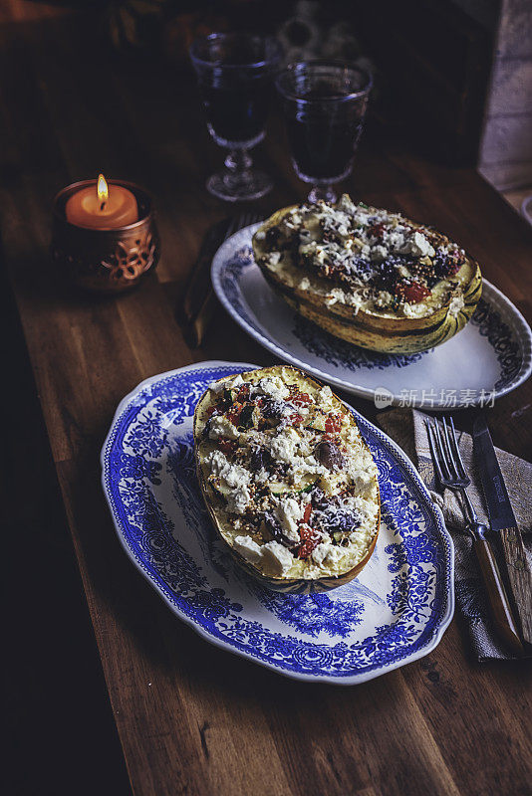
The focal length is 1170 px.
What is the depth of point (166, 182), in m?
1.294
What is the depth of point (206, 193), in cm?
127.3
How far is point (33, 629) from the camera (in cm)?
118.3
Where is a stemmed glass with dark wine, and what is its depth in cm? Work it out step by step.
Location: (236, 104)
Edges: (234, 33), (238, 200)
Size in the image = sqrt((238 - 234)**2 + (200 - 33)**2) = 167 px
True size ~ 17.9 cm
Distance from the camera = focal length * true size / size in the image = 1170 * 17.9 / 167 = 125.4 cm
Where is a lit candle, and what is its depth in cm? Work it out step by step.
Location: (102, 206)
Edges: (65, 208), (136, 205)
Size in the image = sqrt((136 - 65)**2 + (208 - 205)**2) = 71 px
True size ~ 6.6 cm
Distance from the camera = focal length * true size / size in the image = 1170 * 6.6 / 71 = 108.8 cm
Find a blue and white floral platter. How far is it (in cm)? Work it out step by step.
Location: (236, 601)
Edges: (102, 452), (436, 643)
Size in the image = sqrt((436 - 102)**2 + (643 - 452)**2) = 385 px
True size ~ 29.0 cm
Distance from the camera = focal length * true size / size in the image = 1170 * 29.0 / 385 = 88.1 cm
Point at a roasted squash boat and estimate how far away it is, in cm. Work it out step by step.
Location: (369, 275)
Edges: (253, 237), (474, 308)
Size in the image = sqrt((474 - 253)**2 + (308 - 237)**2) = 232 px
True size ~ 20.4 cm
Distance from the camera = focal length * true size / size in the image = 1170 * 20.4 / 232 = 102.9 cm
